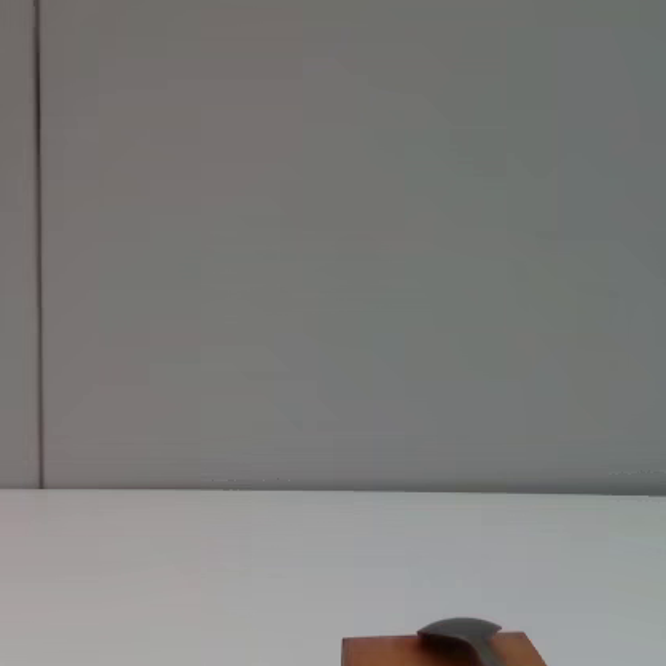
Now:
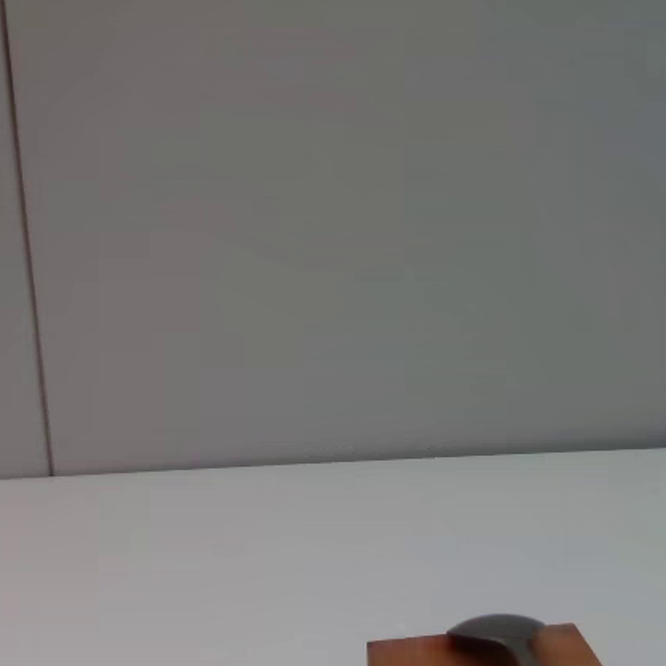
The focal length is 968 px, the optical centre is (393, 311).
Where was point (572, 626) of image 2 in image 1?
[522, 634]
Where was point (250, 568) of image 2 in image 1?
[232, 577]
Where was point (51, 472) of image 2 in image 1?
[41, 484]
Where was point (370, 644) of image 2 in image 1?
[345, 640]
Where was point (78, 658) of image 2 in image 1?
[77, 644]
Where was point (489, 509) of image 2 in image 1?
[451, 539]
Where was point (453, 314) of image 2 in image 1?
[427, 360]
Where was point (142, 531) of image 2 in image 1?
[130, 540]
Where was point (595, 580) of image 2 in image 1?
[544, 604]
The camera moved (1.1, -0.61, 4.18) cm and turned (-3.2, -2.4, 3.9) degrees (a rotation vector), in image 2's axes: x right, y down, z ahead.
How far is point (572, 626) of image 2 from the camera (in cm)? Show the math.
Same point in image 1: (522, 634)
Lens distortion: small
Corrected for the turn = (522, 634) rotated by (3.2, 2.4, -3.9) degrees = (581, 566)
Parallax in y = 566 - 626 = -60 px
Pixels from centre = 566 - 311 = 255 px
Depth = (focal length · move down - pixels from centre · move ahead) / parallax = (968 · (-0.61) - 255 · 4.18) / (-60) = (-590.48 - 1065.9) / (-60) = -1656.38 / (-60) = 27.6 cm
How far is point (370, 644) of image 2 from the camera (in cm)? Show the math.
Same point in image 1: (345, 640)
Lens distortion: small
Corrected for the turn = (345, 640) rotated by (3.2, 2.4, -3.9) degrees = (406, 582)
Parallax in y = 582 - 644 = -62 px
Pixels from centre = 582 - 311 = 271 px
Depth = (focal length · move down - pixels from centre · move ahead) / parallax = (968 · (-0.61) - 271 · 4.18) / (-62) = (-590.48 - 1132.78) / (-62) = -1723.26 / (-62) = 27.8 cm
